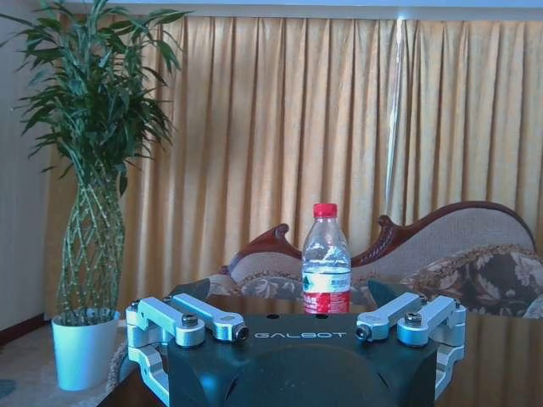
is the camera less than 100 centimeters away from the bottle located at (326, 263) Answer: Yes
